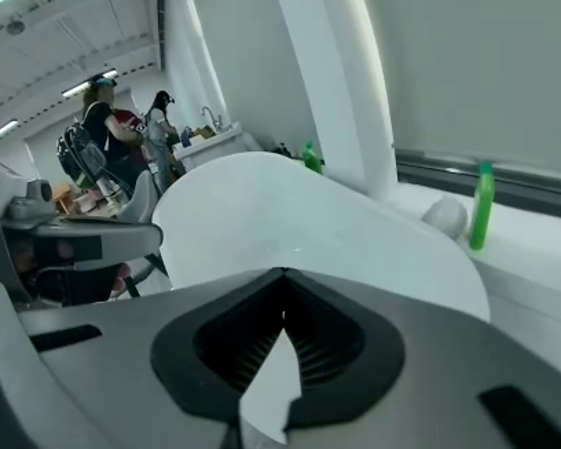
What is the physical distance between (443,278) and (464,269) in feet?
0.215

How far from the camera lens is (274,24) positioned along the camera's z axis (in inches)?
28.33

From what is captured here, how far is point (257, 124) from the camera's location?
1.448 metres

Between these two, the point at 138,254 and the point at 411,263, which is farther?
the point at 411,263

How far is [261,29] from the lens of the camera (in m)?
0.807

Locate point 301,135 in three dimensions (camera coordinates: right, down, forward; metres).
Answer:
(0.123, -0.496, 1.090)

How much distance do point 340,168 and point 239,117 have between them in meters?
1.324

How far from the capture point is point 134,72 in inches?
119.42

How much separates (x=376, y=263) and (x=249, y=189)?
722 mm

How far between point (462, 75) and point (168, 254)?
1.002 m

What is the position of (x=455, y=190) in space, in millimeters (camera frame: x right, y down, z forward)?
(613, -85, 595)

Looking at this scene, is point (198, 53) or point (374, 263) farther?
point (198, 53)

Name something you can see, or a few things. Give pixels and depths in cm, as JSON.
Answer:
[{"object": "tub", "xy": [294, 221], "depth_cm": 104.8}]

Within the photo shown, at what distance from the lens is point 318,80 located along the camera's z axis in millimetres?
570

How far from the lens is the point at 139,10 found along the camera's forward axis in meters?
1.566

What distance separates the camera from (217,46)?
1.293m

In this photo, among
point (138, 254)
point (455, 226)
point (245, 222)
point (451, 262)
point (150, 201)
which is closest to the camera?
point (138, 254)

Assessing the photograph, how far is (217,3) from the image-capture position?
0.941m
